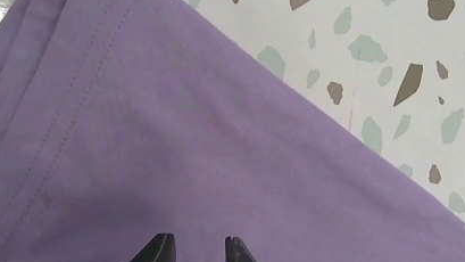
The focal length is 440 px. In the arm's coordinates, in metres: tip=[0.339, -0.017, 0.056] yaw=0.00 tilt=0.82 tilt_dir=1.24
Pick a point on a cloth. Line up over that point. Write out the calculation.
Cloth: at (106, 123)
Going straight down, the gripper lands at: (169, 221)
Offset right in the image ≈ -0.026 m
Offset up in the image ≈ 0.041 m
Image right, in the arm's axes = (cos(yaw), sin(yaw)) = (cos(0.00), sin(0.00)) = (1.000, 0.000)
Image up, in the arm's axes = (-sin(yaw), cos(yaw)) = (0.000, 1.000)
Move = offset right × image right + offset up × image up = -0.026 × (1.000, 0.000) + 0.041 × (0.000, 1.000) = (-0.026, 0.041) m
Goal = tip + move = (0.339, -0.017) + (-0.026, 0.041) = (0.313, 0.024) m
Distance to move = √((-0.026)² + 0.041²) = 0.049 m
Lined up already (within 0.02 m)? 0.049 ≥ 0.02, so no
